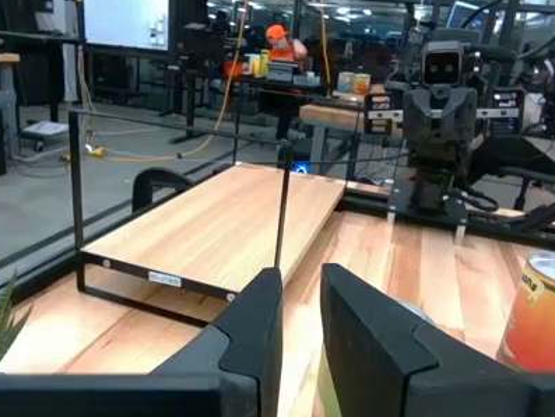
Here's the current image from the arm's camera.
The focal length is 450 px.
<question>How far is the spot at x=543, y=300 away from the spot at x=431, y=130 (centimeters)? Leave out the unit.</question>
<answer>25.7</answer>
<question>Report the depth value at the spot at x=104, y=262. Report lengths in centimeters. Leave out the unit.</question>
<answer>42.6</answer>
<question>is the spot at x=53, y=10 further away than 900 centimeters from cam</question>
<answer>No</answer>
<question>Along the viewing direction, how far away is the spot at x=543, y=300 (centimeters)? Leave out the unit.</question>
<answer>36.9</answer>
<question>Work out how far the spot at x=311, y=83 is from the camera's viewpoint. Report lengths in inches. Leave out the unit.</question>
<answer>115.7</answer>
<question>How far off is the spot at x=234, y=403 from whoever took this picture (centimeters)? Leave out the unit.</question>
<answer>3.7</answer>
